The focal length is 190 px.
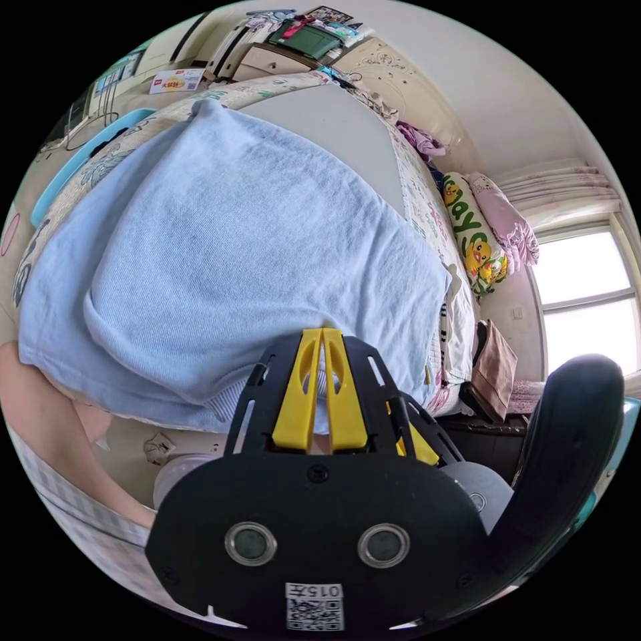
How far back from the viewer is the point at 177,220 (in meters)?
0.096

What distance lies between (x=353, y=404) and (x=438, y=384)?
491 millimetres

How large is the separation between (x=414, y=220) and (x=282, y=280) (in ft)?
1.904

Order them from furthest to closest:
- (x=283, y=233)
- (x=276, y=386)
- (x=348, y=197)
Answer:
(x=348, y=197) > (x=283, y=233) > (x=276, y=386)

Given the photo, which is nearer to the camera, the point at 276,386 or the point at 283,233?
the point at 276,386

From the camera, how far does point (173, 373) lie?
0.099 metres

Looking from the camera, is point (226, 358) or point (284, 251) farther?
point (284, 251)

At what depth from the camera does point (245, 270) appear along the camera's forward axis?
0.138 m

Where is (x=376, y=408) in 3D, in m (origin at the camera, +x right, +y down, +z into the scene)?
(0.022, 0.034, 0.072)

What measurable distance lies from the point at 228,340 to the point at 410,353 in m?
0.279

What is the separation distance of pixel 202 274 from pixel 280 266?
6.7 centimetres

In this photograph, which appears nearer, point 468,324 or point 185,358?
point 185,358

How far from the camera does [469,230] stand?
0.928 metres

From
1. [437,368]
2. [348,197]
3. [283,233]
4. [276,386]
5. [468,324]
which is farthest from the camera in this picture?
[468,324]

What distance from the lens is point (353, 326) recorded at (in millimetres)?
218

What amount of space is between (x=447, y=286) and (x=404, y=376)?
256 mm

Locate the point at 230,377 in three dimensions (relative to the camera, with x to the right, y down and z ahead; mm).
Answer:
(-70, 38, 128)

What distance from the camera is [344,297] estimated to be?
209mm

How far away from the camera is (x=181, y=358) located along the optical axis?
0.352 feet

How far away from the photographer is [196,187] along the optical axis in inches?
3.99

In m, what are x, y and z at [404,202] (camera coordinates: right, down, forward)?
(0.258, -0.393, 0.480)

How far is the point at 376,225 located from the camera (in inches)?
9.19

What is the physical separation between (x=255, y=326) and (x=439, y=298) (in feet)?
1.224
